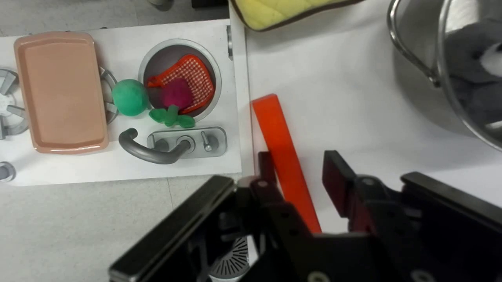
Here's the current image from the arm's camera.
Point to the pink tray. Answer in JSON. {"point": [63, 94]}
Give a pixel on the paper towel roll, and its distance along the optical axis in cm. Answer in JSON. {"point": null, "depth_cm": null}
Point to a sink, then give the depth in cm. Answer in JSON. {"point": [161, 63], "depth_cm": 57.5}
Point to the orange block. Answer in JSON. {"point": [275, 127]}
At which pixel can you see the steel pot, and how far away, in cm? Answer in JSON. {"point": [464, 19], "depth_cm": 18.1}
